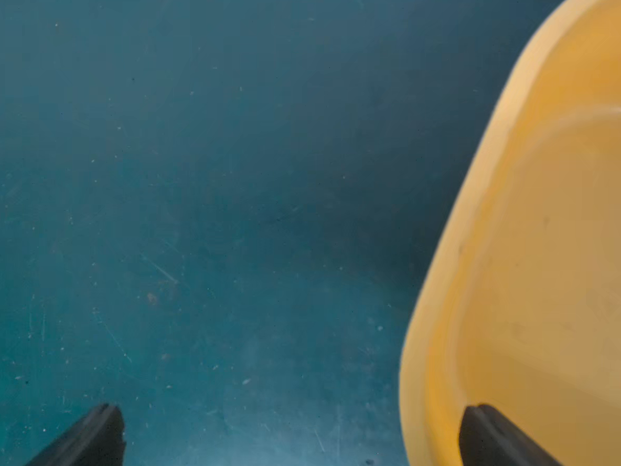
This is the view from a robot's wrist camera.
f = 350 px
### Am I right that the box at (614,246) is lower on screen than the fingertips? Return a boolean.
False.

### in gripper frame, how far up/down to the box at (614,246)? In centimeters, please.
2.1 centimeters up.

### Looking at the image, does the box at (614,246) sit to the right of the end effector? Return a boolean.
True

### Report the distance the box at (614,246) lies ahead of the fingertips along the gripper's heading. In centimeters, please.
5.6 centimeters.

